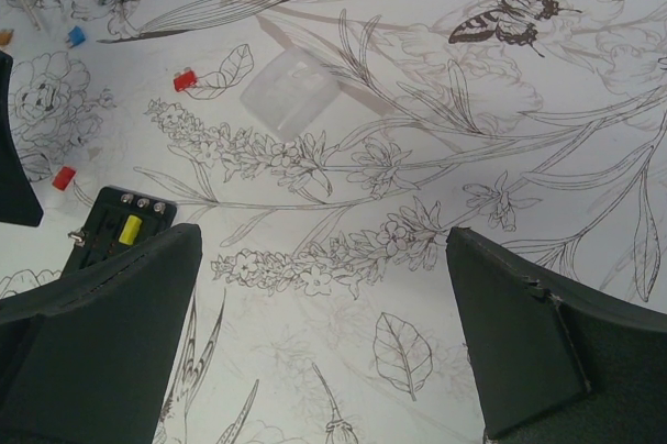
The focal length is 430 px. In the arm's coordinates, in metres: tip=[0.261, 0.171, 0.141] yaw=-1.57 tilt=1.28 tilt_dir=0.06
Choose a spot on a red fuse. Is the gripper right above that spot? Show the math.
Red fuse: pixel (186, 79)
Where the gripper would land: (368, 293)
Offset right in the image ≈ -0.147 m
Offset up in the image ≈ 0.180 m
Image right, in the arm's axes = (cos(yaw), sin(yaw)) = (cos(-1.57), sin(-1.57)) = (0.001, -1.000)
Image up, in the arm's axes = (-sin(yaw), cos(yaw)) = (1.000, 0.001)
Move = offset right × image right + offset up × image up = -0.147 × (0.001, -1.000) + 0.180 × (1.000, 0.001) = (0.180, 0.147) m
New position = tip + move = (0.261, 0.171) + (0.180, 0.147) = (0.441, 0.318) m
Distance to move = √(0.180² + 0.147²) = 0.232 m
Lined up (within 0.02 m)? 0.232 ≥ 0.02, so no
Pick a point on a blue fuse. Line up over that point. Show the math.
Blue fuse: pixel (76, 37)
Where the gripper would land: (368, 293)
Offset right in the image ≈ -0.271 m
Offset up in the image ≈ 0.247 m
Image right, in the arm's axes = (cos(yaw), sin(yaw)) = (cos(-1.57), sin(-1.57)) = (0.001, -1.000)
Image up, in the arm's axes = (-sin(yaw), cos(yaw)) = (1.000, 0.001)
Move = offset right × image right + offset up × image up = -0.271 × (0.001, -1.000) + 0.247 × (1.000, 0.001) = (0.247, 0.271) m
New position = tip + move = (0.261, 0.171) + (0.247, 0.271) = (0.508, 0.442) m
Distance to move = √(0.247² + 0.271²) = 0.367 m
Already lined up (within 0.02 m)? 0.367 ≥ 0.02, so no
